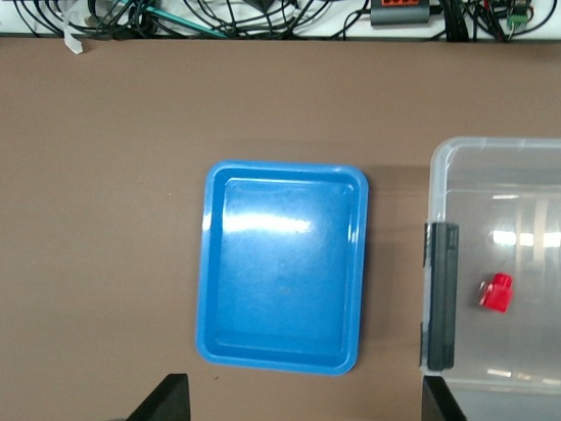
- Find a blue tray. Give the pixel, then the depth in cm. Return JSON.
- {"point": [281, 265], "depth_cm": 66.6}
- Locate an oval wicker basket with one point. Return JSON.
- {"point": null}
